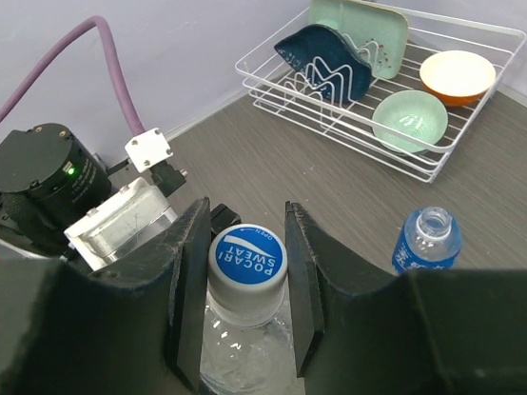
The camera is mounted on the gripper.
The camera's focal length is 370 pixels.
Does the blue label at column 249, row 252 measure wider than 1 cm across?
Yes.
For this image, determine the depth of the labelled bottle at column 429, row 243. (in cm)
36.0 cm.
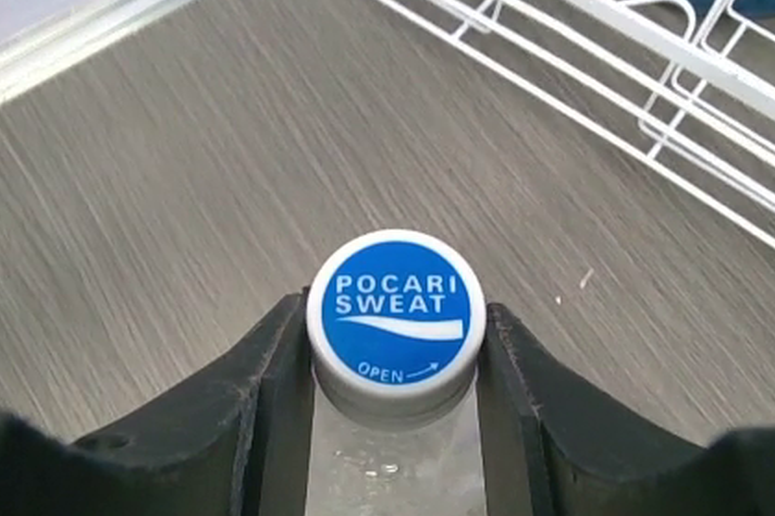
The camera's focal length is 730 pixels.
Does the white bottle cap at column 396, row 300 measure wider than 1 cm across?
Yes.
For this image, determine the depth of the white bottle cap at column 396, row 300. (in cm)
11.9 cm.
